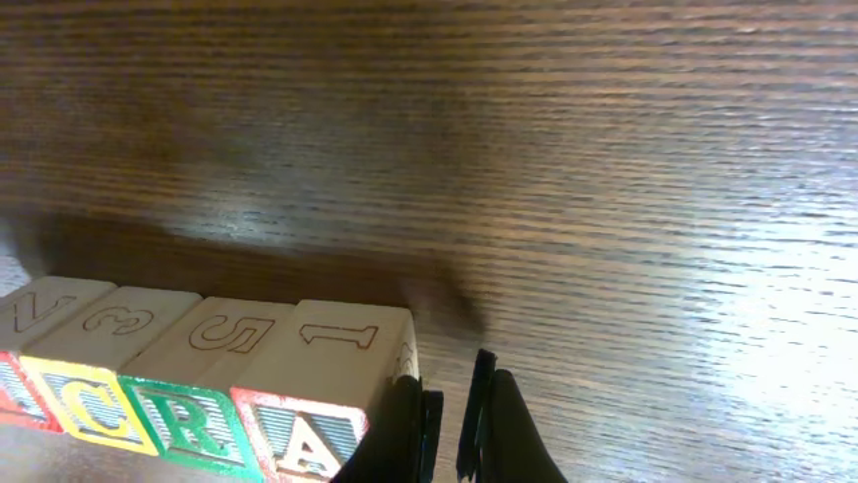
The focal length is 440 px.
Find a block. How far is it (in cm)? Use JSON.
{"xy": [73, 361], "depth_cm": 9.8}
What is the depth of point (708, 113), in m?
0.070
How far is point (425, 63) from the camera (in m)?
0.078
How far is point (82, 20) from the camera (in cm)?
9.1
